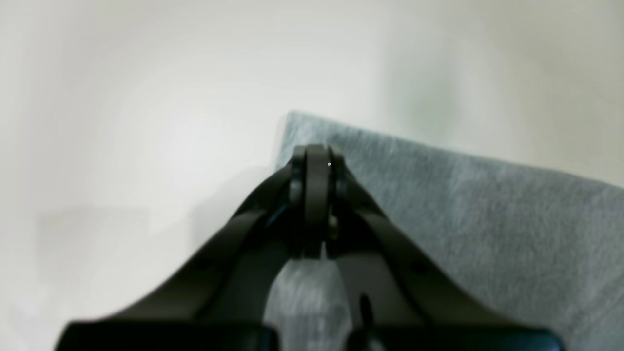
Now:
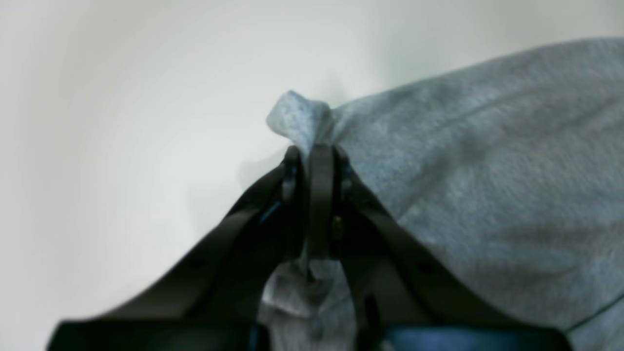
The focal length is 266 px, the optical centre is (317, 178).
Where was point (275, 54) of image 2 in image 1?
[352, 106]
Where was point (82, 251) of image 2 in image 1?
[99, 244]
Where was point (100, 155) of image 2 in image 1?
[150, 150]
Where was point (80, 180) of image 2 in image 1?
[120, 170]
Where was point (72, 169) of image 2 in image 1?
[116, 155]
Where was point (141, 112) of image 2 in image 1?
[205, 120]
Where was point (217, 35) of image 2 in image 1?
[304, 67]
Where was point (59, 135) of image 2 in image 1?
[113, 114]
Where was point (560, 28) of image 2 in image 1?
[608, 171]
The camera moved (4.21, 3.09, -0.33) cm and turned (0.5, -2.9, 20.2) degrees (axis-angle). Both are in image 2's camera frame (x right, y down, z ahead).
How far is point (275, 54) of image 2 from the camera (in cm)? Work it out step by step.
Match in image 1: (352, 106)
Lens distortion: small
Corrected for the turn = (352, 106) rotated by (-0.5, 2.9, -20.2) degrees = (339, 98)
Parallax in x = 339 − 275 = 64 px
Pixels from centre = 339 − 317 = 22 px
Depth = (focal length × move right − pixels from centre × move ahead) ÷ parallax = (266 × 4.21 − 22 × (-0.33)) ÷ 64 = (1119.86 − (-7.26)) ÷ 64 = 1127.12 ÷ 64 = 17.6 cm
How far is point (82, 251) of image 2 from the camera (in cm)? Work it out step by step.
Match in image 1: (99, 244)
Lens distortion: small
Corrected for the turn = (99, 244) rotated by (-0.5, 2.9, -20.2) degrees = (155, 311)
Parallax in x = 155 − 82 = 73 px
Pixels from centre = 155 − 317 = -162 px
Depth = (focal length × move right − pixels from centre × move ahead) ÷ parallax = (266 × 4.21 − (-162) × (-0.33)) ÷ 73 = (1119.86 − 53.46) ÷ 73 = 1066.4 ÷ 73 = 14.6 cm
